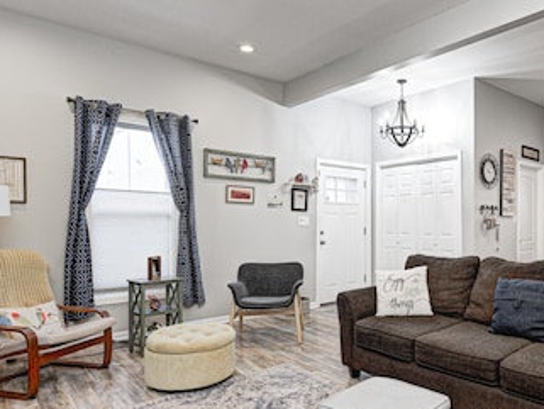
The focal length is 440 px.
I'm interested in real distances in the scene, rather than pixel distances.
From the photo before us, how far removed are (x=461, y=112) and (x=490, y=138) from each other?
52 centimetres

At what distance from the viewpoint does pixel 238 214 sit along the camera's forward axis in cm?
541

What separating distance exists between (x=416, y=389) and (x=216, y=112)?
4.10m

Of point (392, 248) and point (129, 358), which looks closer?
point (129, 358)

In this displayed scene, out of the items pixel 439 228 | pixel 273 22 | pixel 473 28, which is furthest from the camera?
pixel 439 228

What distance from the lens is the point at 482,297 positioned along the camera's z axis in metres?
2.83

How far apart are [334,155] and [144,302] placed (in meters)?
3.13

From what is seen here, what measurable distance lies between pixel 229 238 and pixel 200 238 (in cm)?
34

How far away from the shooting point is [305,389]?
3.02m

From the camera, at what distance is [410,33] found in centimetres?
382

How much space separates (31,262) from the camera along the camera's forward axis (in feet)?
13.4

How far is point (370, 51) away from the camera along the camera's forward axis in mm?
4320

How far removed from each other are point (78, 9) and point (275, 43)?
5.33 feet

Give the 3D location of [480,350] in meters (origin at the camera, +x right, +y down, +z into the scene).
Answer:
(1.17, 0.82, 2.26)

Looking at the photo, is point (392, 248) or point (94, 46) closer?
point (94, 46)

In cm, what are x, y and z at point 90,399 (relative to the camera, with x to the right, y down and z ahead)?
(-113, 128, 319)

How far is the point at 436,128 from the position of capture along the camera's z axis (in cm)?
550

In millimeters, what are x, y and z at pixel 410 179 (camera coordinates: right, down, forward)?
(1931, -351, 5859)

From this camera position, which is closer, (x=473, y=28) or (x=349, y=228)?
(x=473, y=28)

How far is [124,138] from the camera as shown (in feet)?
16.1

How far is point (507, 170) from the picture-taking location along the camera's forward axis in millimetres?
5421

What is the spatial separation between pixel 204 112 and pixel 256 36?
45.4 inches

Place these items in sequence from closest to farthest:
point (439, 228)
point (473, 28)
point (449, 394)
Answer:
point (449, 394)
point (473, 28)
point (439, 228)
